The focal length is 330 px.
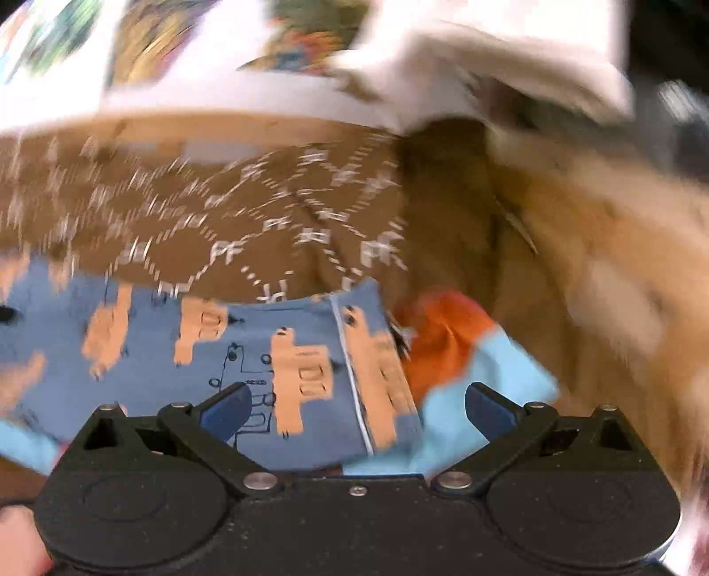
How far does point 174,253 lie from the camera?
0.955 feet

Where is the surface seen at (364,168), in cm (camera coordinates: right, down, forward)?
(0.5, -16.7, 37.5)

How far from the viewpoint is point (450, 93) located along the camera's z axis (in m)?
0.509

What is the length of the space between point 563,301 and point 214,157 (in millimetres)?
551

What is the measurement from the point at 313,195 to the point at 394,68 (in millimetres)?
168

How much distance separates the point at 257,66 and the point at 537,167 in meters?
0.509

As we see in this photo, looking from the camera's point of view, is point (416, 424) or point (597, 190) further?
point (597, 190)

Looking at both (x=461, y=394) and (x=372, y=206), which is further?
(x=372, y=206)

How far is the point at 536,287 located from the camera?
0.250 meters

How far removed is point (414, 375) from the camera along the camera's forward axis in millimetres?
215

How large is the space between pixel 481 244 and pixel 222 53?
563mm

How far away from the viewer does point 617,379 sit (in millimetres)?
149

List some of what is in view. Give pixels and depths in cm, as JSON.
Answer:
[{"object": "brown cover", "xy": [221, 221], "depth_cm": 33.9}, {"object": "pants", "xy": [248, 350], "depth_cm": 23.1}]

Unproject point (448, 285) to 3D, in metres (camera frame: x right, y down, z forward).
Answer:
(0.076, -0.019, 0.279)

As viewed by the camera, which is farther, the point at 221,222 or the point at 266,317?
the point at 221,222

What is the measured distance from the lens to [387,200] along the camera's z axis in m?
0.304

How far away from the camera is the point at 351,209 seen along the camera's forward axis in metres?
0.331

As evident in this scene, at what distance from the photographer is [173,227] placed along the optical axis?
31.6cm
